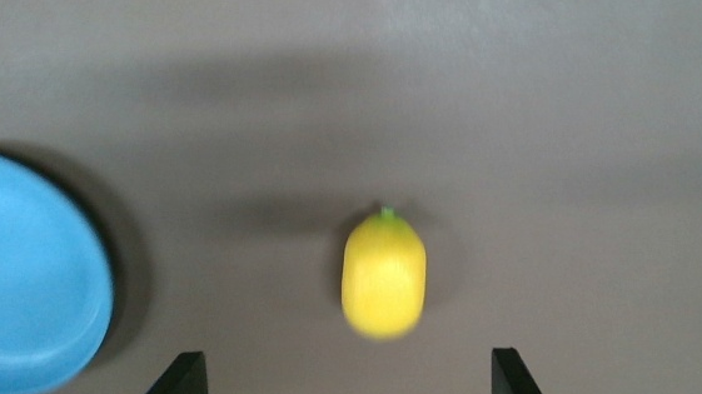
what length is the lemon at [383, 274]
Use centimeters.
close to 9.3 centimeters
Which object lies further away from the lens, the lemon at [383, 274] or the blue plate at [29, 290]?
the blue plate
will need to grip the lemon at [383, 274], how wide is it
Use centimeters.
Probably around 5.7 centimeters.
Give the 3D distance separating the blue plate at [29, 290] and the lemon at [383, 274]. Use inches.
Around 11.0 inches, point to point.
